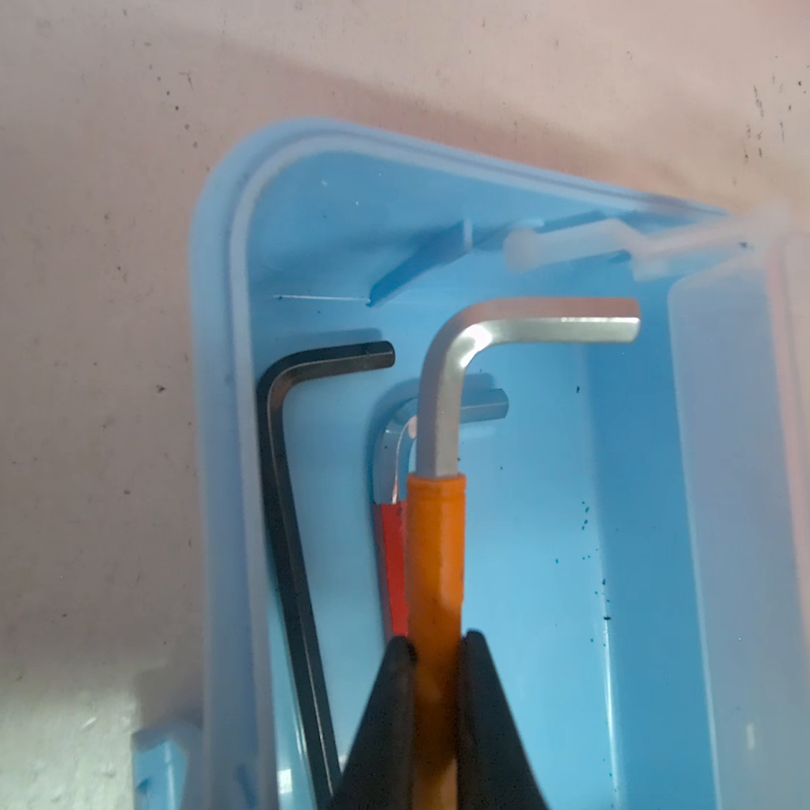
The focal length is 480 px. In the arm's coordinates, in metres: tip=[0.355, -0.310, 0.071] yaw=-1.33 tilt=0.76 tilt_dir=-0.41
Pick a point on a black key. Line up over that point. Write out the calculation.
Black key: pixel (287, 529)
Going straight down, the gripper lands at: (421, 671)
Offset right in the image ~ -0.012 m
Offset up in the image ~ 0.021 m
Image right, in the arm's axes = (cos(yaw), sin(yaw)) = (cos(-1.33), sin(-1.33)) = (0.238, -0.971)
Image up, in the arm's axes = (-sin(yaw), cos(yaw)) = (0.971, 0.238)
Move = offset right * image right + offset up * image up = -0.012 * (0.238, -0.971) + 0.021 * (0.971, 0.238) = (0.018, 0.017) m
Target = tip + move = (0.355, -0.310) + (0.018, 0.017) = (0.373, -0.293) m
Length of the move = sqrt(0.018**2 + 0.017**2) = 0.025 m
Lined up to begin with (within 0.02 m)? 0.025 >= 0.02, so no
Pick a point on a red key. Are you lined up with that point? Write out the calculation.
Red key: pixel (389, 558)
Going straight down, the gripper lands at: (421, 671)
Offset right in the image ~ 0.018 m, ignoring height (the point only appears left of the landing spot because of the viewpoint)
Offset up in the image ~ 0.010 m
Image right, in the arm's axes = (cos(yaw), sin(yaw)) = (cos(-1.33), sin(-1.33)) = (0.238, -0.971)
Image up, in the arm's axes = (-sin(yaw), cos(yaw)) = (0.971, 0.238)
Move = offset right * image right + offset up * image up = 0.018 * (0.238, -0.971) + 0.010 * (0.971, 0.238) = (0.014, -0.015) m
Target = tip + move = (0.355, -0.310) + (0.014, -0.015) = (0.369, -0.325) m
Length of the move = sqrt(0.014**2 + (-0.015)**2) = 0.021 m
Lined up (within 0.02 m)? 0.021 >= 0.02, so no
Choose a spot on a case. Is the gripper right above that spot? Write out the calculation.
Case: pixel (225, 418)
Going straight down, the gripper lands at: (421, 671)
Offset right in the image ~ -0.039 m
Offset up in the image ~ 0.045 m
Image right, in the arm's axes = (cos(yaw), sin(yaw)) = (cos(-1.33), sin(-1.33)) = (0.238, -0.971)
Image up, in the arm's axes = (-sin(yaw), cos(yaw)) = (0.971, 0.238)
Move = offset right * image right + offset up * image up = -0.039 * (0.238, -0.971) + 0.045 * (0.971, 0.238) = (0.034, 0.049) m
Target = tip + move = (0.355, -0.310) + (0.034, 0.049) = (0.389, -0.261) m
Length of the move = sqrt(0.034**2 + 0.049**2) = 0.060 m
Lined up (within 0.02 m)? 0.060 >= 0.02, so no
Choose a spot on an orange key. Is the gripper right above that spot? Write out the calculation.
Orange key: pixel (435, 550)
Going straight down, the gripper lands at: (421, 671)
Offset right in the image ~ -0.003 m
Offset up in the image ~ 0.023 m
Image right, in the arm's axes = (cos(yaw), sin(yaw)) = (cos(-1.33), sin(-1.33)) = (0.238, -0.971)
Image up, in the arm's axes = (-sin(yaw), cos(yaw)) = (0.971, 0.238)
Move = offset right * image right + offset up * image up = -0.003 * (0.238, -0.971) + 0.023 * (0.971, 0.238) = (0.022, 0.008) m
Target = tip + move = (0.355, -0.310) + (0.022, 0.008) = (0.377, -0.302) m
Length of the move = sqrt(0.022**2 + 0.008**2) = 0.023 m
Lined up (within 0.02 m)? 0.023 >= 0.02, so no
